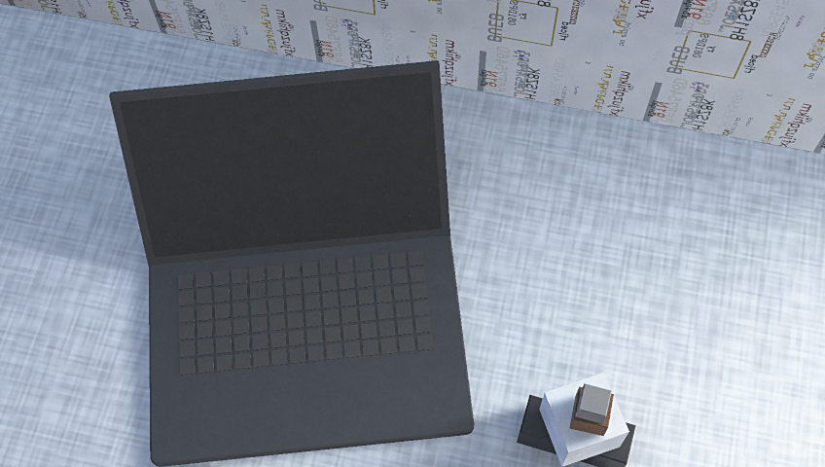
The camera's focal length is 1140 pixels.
<question>Depth check: which is nearer the camera, the cube at (x=593, y=403) or the point at (x=8, y=309)? Reply in plain English.</question>
<answer>The cube at (x=593, y=403), I think.</answer>
<question>Camera distance of the laptop at (x=297, y=263)? Reply in plain English.</question>
<answer>Maybe 1224mm.</answer>
<question>Using depth, how far is the laptop at (x=297, y=263) from the cube at (x=593, y=403)? Reply in plain English.</question>
<answer>The distance is about 378mm.</answer>
<question>How far is the point at (x=161, y=129) from where the picture was taken? Reply in plain English.</question>
<answer>Close to 1144mm.</answer>
<question>Find the distance between the point at (x=113, y=291) and the camera. Reply in plain English.</question>
<answer>I'd estimate 1228mm.</answer>
<question>I want to know how far the point at (x=261, y=415) is from the camera. Reply in plain English.</question>
<answer>Looks like 1157mm.</answer>
<question>Say how far the point at (x=429, y=111) is from the point at (x=113, y=291). Reply in plain English.</question>
<answer>About 394mm apart.</answer>
<question>Need depth of the point at (x=118, y=447) from the camera. Reply in plain English.</question>
<answer>Estimated at 1158mm.</answer>
